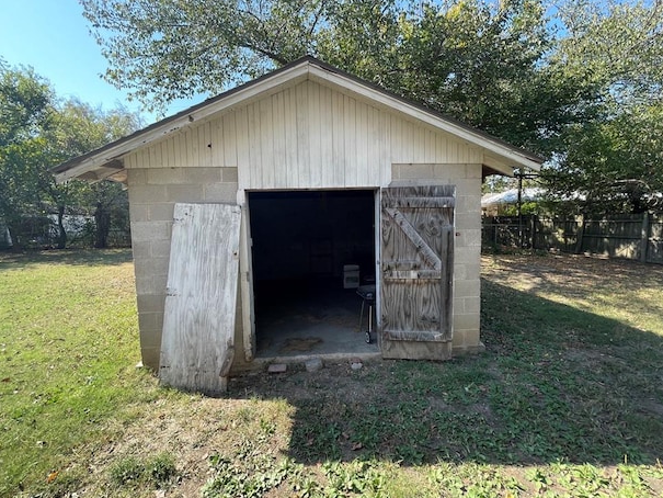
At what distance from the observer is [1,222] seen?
625 inches

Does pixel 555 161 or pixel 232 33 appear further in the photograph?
pixel 555 161

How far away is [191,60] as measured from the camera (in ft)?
34.0

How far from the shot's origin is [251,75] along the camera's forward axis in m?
11.5

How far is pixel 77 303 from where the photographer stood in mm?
7653

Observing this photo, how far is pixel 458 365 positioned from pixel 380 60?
818 cm

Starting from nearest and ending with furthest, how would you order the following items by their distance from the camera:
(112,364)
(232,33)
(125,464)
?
1. (125,464)
2. (112,364)
3. (232,33)

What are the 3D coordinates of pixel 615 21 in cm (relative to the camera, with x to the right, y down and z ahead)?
(888, -712, 1084)

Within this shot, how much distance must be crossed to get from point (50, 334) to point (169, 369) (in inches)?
130

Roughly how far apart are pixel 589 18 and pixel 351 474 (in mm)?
15850

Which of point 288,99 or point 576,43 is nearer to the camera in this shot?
point 288,99

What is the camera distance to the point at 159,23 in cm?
962

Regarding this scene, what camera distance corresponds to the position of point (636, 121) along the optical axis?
1009 cm

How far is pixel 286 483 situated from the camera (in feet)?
8.57

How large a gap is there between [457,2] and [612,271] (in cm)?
920

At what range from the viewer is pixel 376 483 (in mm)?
2570

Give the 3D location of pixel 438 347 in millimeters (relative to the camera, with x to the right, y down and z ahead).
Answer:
(1406, 1285, 4576)

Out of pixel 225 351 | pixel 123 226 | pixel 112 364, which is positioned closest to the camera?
pixel 225 351

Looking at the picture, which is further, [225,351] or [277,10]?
[277,10]

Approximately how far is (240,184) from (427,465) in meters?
3.45

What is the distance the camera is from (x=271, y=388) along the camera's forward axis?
399 cm

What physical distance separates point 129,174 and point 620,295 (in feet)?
32.8

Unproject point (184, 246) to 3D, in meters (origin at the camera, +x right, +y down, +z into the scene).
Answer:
(-1.74, -0.03, 4.09)
